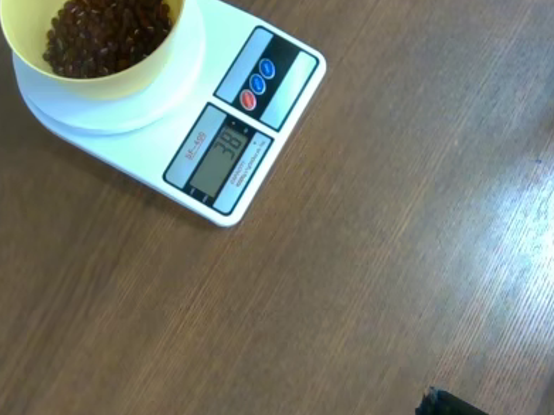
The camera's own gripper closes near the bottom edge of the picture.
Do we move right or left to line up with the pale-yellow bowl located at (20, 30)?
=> Left.
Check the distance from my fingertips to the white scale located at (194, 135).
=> 0.263 m.
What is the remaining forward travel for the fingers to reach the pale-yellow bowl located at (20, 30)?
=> 0.262 m.
